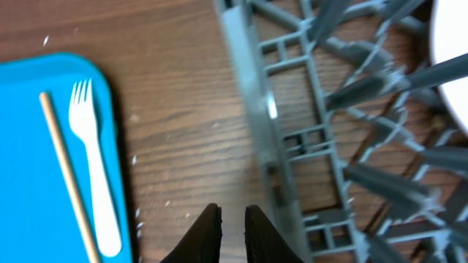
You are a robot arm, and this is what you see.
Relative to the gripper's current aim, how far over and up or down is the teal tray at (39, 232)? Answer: 18.3 cm to the left; 11.0 cm down
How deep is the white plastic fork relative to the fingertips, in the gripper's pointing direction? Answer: approx. 12.3 cm
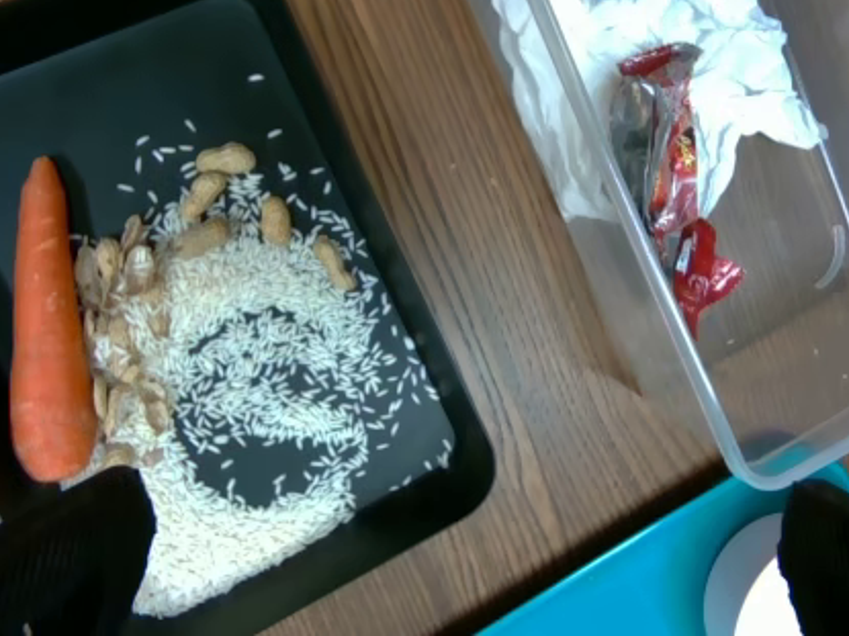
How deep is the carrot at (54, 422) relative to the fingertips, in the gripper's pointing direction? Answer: approx. 14.3 cm
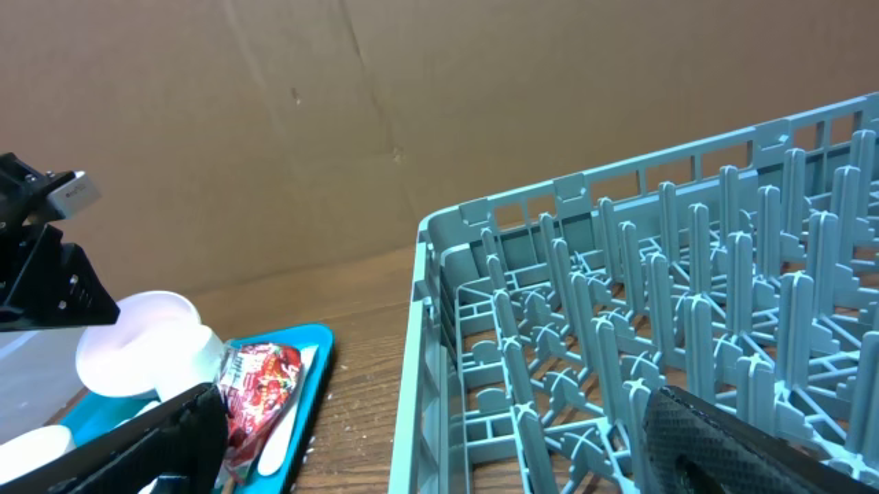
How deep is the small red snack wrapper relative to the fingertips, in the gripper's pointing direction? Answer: approx. 23.5 cm
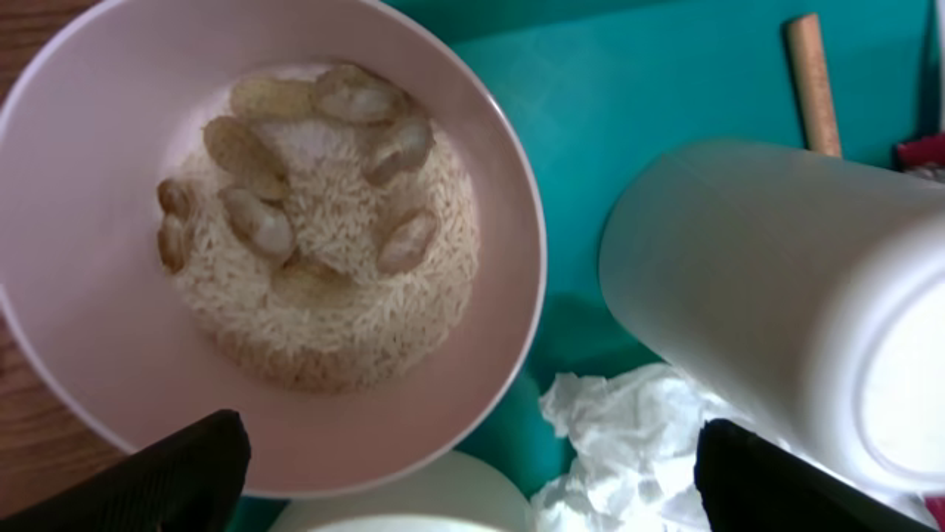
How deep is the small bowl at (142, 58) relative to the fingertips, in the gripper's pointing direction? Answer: approx. 4.2 cm
